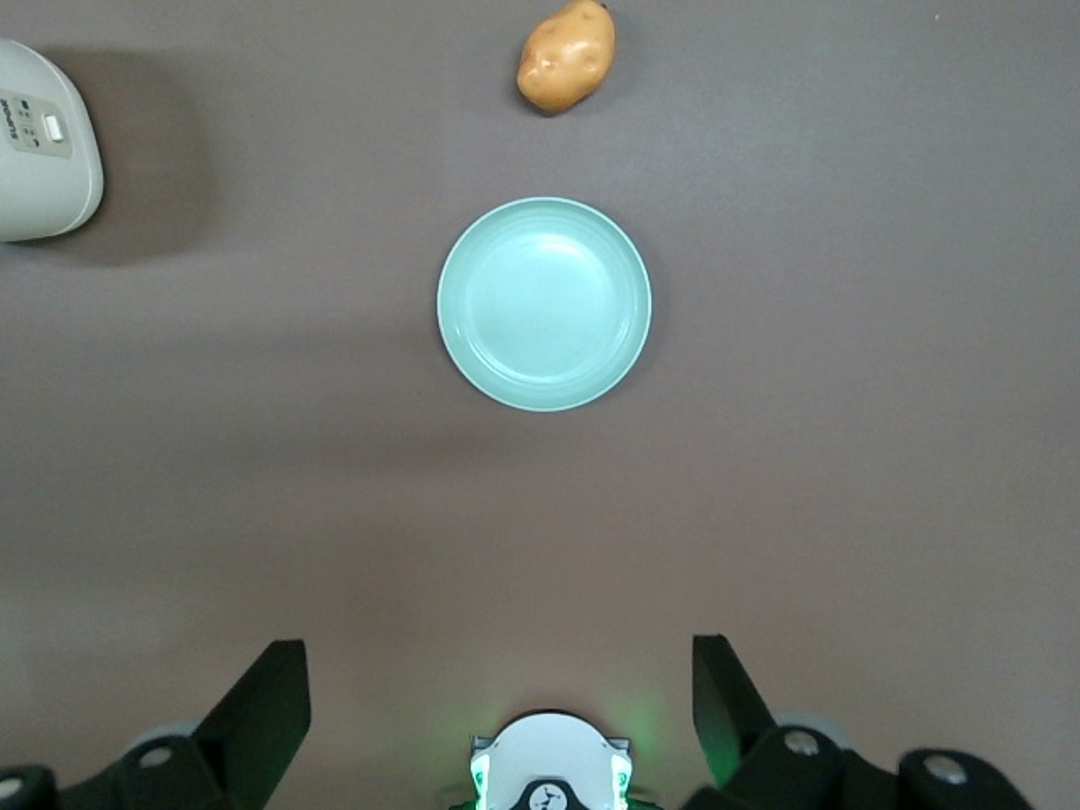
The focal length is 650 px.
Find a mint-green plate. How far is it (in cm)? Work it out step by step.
Pixel: (545, 302)
Edge pixels: (437, 304), (650, 304)
Apparent size = 650 - 437 = 213 px
Actual size ≈ 19.9 cm
Distance from the camera = focal length * actual size / apparent size = 650 * 19.9 / 213 = 60.7 cm
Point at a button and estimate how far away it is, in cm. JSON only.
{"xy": [54, 130], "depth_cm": 52.6}
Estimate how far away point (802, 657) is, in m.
0.74
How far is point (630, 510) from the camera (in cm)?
68.7
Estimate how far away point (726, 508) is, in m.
0.69
